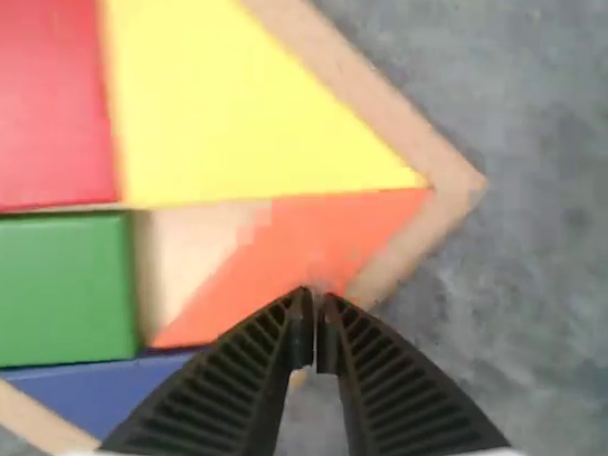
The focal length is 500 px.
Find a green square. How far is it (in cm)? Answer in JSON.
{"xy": [58, 269], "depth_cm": 11.5}
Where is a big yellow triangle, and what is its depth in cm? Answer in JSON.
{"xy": [220, 114], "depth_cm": 11.2}
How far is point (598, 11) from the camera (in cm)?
12.6
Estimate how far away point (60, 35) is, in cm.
10.4
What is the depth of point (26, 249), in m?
0.114
